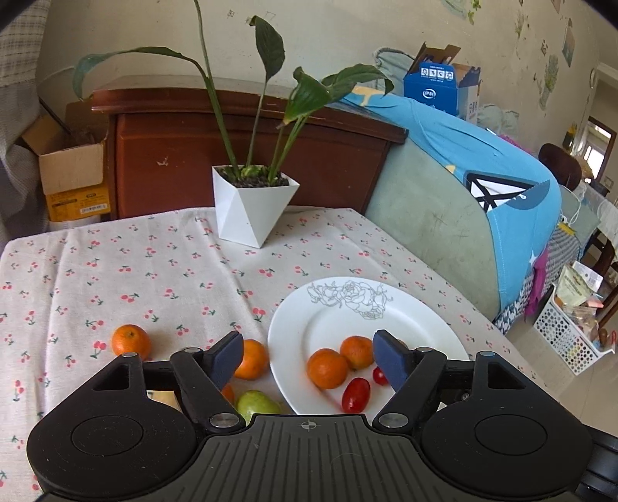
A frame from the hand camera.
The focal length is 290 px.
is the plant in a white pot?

yes, it is

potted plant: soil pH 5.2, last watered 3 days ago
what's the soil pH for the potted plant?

pH 5.2

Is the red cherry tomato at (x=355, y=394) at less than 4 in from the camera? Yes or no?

No.

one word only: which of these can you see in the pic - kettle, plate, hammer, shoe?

plate

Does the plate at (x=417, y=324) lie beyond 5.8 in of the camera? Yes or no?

Yes.

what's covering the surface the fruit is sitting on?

a white cloth with a small red print

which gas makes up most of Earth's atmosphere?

nitrogen

